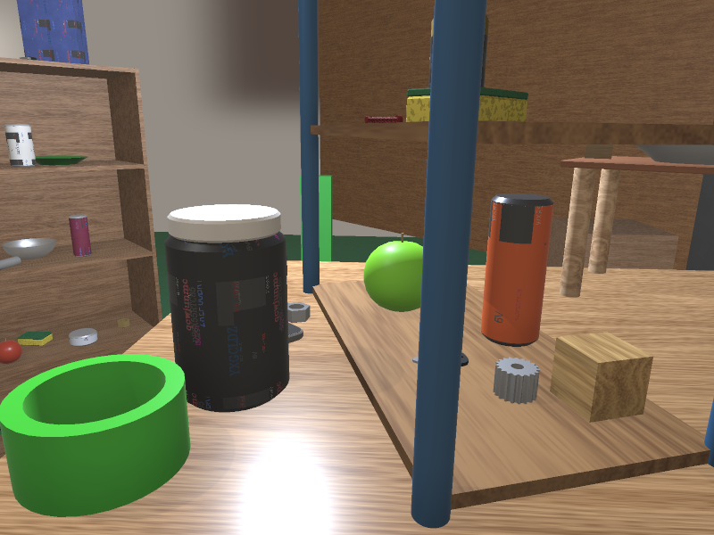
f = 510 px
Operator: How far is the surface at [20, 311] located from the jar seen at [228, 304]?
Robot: 1810 mm
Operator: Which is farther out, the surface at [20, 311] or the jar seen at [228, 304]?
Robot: the surface at [20, 311]
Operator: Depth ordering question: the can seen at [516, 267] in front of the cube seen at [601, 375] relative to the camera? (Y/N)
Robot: N
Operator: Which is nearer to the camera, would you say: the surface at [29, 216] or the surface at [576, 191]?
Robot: the surface at [576, 191]
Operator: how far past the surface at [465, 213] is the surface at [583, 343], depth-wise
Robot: 139 mm
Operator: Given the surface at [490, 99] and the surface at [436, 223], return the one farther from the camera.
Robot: the surface at [490, 99]
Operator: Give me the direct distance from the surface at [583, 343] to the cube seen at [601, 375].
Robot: 32 mm
